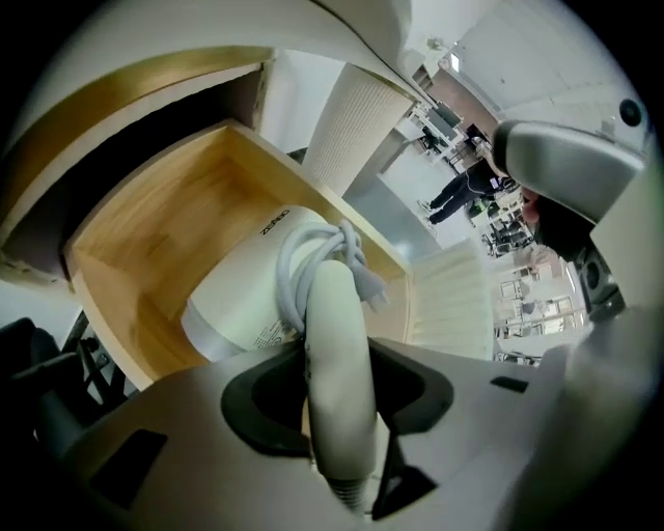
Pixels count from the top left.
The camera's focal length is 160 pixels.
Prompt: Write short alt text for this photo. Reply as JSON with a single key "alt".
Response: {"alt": "Wrist camera view of a gripper at a white hair dryer in an open wooden drawer, with a room in the background"}

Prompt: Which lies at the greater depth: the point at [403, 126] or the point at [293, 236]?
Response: the point at [403, 126]

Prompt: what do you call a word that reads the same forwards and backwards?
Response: a palindrome

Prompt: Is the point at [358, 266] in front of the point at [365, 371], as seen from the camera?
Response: no

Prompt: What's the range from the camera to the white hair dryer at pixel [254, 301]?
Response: 0.097 meters

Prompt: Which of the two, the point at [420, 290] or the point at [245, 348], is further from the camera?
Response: the point at [420, 290]

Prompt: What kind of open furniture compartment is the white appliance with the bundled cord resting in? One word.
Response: Drawer

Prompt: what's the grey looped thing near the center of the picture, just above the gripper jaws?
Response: a bundled power cord

